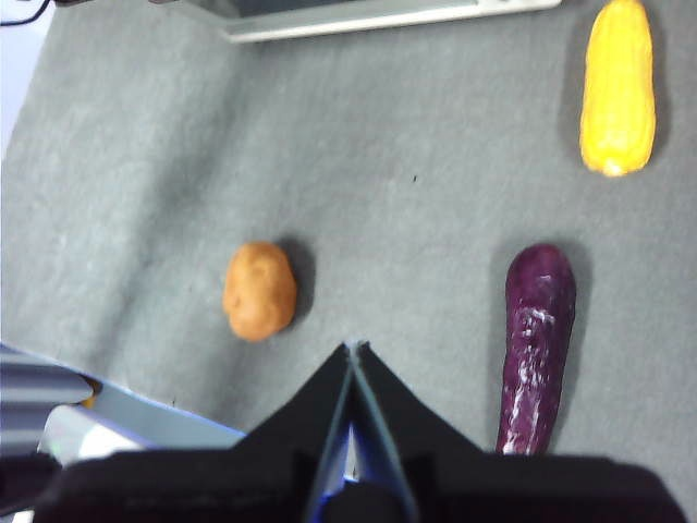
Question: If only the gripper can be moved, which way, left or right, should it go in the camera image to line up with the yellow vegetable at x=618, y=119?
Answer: right

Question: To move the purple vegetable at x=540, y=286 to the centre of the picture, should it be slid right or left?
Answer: left

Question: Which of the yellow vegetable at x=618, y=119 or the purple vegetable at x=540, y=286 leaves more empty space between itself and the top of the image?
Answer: the purple vegetable

